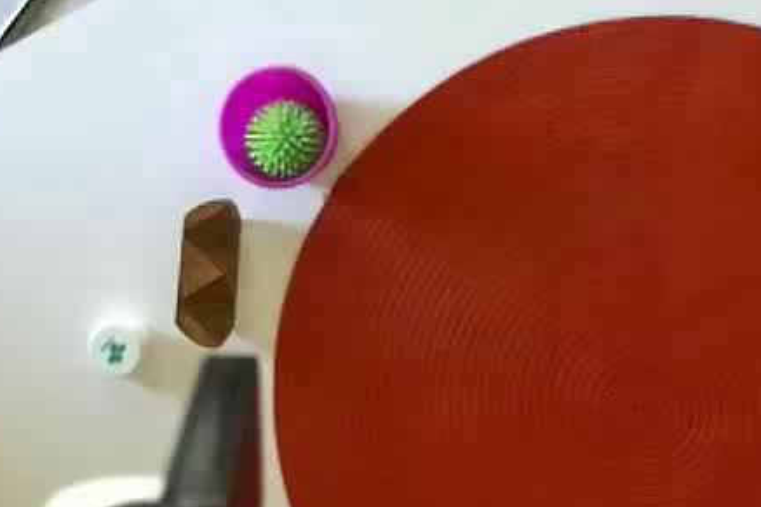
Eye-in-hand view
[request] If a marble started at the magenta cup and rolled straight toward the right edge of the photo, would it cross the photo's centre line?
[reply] yes
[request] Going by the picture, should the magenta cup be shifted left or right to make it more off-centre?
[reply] left
